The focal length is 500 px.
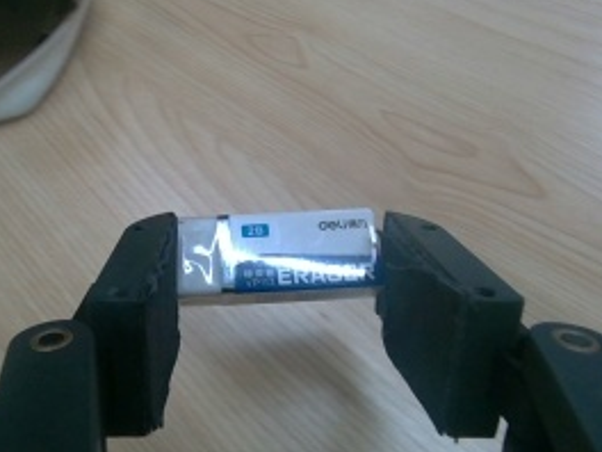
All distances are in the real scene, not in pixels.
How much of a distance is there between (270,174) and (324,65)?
58mm

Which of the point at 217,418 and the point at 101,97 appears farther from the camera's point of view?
the point at 101,97

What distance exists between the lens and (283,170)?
177 mm

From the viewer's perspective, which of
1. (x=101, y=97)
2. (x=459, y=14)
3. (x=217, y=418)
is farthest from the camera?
(x=459, y=14)

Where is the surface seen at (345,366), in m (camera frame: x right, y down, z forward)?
(0.012, 0.040, 0.144)

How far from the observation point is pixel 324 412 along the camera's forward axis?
0.451 feet

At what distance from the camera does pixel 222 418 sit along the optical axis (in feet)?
0.444

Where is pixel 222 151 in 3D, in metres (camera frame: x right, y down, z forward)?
(-0.029, -0.027, 0.181)

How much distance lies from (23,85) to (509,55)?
0.622 feet

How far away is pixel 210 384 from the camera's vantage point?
0.459ft

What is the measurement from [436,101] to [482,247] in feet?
0.203

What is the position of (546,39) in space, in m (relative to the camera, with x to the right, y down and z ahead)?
(0.097, -0.074, 0.210)

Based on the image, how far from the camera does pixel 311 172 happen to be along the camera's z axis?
17.7cm

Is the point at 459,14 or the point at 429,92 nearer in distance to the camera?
the point at 429,92

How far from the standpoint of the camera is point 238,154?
0.592 feet

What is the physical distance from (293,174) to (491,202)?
0.216 feet

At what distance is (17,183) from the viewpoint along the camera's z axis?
17.2cm

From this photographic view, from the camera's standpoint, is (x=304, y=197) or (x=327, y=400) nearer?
(x=327, y=400)

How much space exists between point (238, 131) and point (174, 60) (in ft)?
0.161

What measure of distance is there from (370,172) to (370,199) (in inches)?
0.45

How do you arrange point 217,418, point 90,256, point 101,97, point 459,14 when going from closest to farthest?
point 217,418, point 90,256, point 101,97, point 459,14

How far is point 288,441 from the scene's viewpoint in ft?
0.437

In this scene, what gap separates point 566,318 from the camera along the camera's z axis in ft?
0.500
